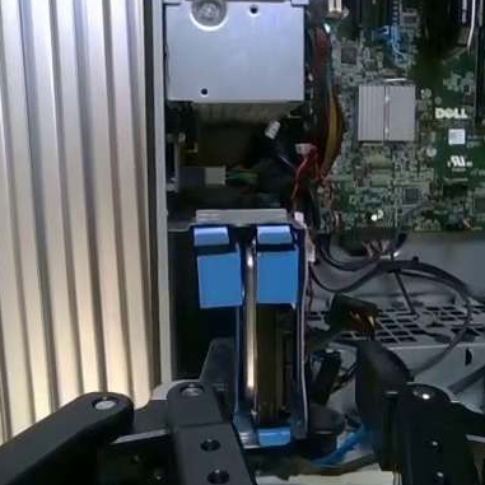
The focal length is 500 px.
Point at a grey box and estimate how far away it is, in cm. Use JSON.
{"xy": [385, 107], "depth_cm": 37.4}
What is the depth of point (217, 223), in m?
0.244
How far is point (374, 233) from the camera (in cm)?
38.8
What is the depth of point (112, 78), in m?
0.386
